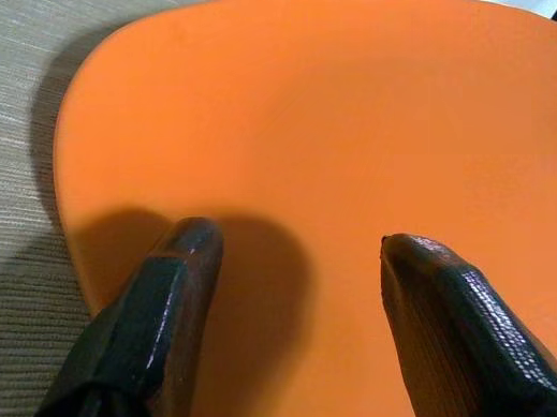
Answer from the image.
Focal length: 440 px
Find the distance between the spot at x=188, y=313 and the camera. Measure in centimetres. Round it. 7 cm
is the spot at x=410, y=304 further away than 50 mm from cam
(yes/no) yes
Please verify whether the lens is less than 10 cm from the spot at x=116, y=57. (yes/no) no
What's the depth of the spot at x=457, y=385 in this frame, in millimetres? 67 mm
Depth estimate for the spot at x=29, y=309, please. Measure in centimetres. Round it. 9 cm
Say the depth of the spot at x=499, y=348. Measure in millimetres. 62 mm
